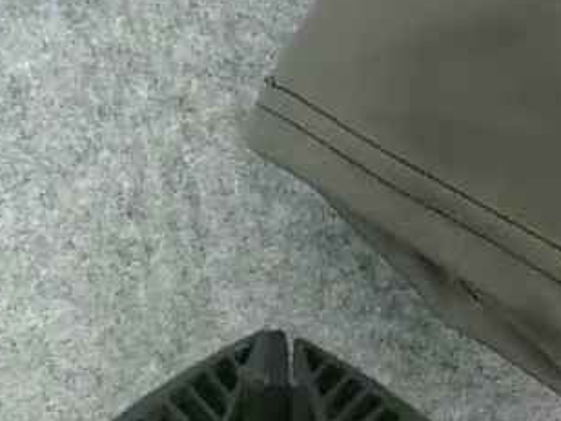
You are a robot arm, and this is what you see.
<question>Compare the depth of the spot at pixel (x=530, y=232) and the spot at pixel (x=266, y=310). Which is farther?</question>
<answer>spot at pixel (x=266, y=310)</answer>
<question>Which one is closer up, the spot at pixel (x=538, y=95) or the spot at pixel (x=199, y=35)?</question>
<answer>spot at pixel (x=538, y=95)</answer>
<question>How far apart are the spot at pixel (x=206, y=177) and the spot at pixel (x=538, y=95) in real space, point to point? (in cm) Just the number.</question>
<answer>10.5</answer>
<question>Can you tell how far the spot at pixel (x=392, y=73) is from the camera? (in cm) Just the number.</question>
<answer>21.3</answer>
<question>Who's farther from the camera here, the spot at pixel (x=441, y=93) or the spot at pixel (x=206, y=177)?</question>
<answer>spot at pixel (x=206, y=177)</answer>
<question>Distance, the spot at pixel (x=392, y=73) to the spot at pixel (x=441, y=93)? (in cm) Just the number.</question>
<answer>1.4</answer>
